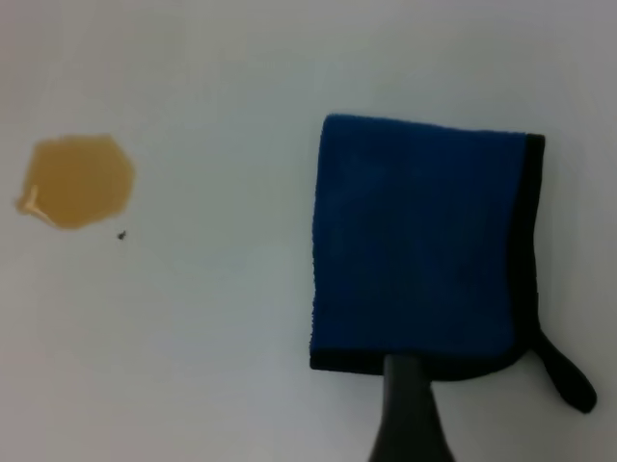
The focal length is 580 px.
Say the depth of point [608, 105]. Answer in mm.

303

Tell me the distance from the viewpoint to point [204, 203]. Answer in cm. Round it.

31

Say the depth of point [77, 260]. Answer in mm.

305

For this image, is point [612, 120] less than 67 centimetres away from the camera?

Yes

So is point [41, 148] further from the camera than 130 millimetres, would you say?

Yes

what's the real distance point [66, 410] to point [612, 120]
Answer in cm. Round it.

31

